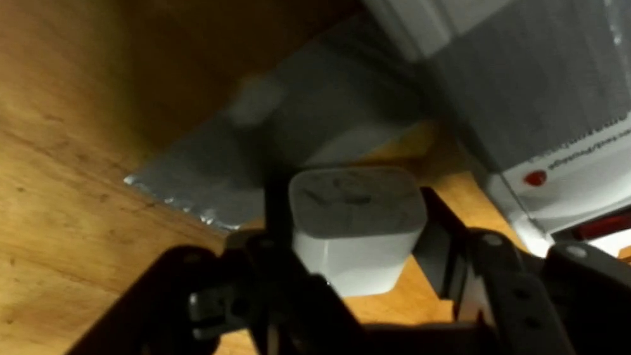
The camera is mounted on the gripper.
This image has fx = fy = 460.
In reality, the charging adaptor is 4.1 centimeters wide.
The charging adaptor is at a depth of 14.9 centimeters.
